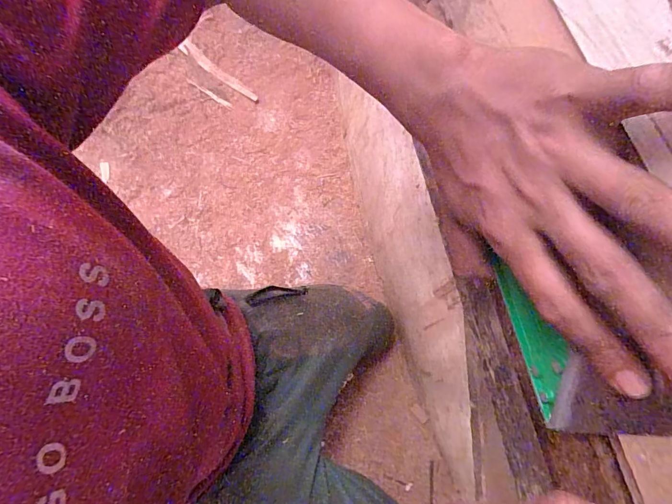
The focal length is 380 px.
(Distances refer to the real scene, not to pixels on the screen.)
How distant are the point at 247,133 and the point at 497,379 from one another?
93.9 centimetres

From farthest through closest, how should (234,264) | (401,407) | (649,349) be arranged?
(234,264), (401,407), (649,349)

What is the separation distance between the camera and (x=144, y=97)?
1043 mm

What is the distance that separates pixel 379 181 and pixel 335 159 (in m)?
0.270

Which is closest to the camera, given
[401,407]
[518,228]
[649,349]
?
[649,349]

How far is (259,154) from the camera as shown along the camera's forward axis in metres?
1.039

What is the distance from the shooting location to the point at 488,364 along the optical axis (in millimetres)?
316

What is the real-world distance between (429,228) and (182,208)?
2.108ft

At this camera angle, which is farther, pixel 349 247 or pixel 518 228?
pixel 349 247

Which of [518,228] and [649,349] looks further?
[518,228]

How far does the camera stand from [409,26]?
216mm

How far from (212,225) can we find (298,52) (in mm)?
602

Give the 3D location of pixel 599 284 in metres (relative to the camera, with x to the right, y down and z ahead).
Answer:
(0.104, 0.013, 0.151)

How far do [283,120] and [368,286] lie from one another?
531mm

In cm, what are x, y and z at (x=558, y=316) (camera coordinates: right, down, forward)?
(9.9, 2.9, 16.9)

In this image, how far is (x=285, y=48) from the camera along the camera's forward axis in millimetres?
1144

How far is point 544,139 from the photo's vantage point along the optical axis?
16.6 centimetres

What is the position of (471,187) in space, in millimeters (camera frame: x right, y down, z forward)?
(70, -33, 196)

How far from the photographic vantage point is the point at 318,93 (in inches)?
43.67

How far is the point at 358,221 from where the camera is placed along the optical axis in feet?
3.250

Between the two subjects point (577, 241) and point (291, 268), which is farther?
point (291, 268)

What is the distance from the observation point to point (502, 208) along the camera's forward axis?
18.2 cm

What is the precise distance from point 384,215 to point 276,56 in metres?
0.673
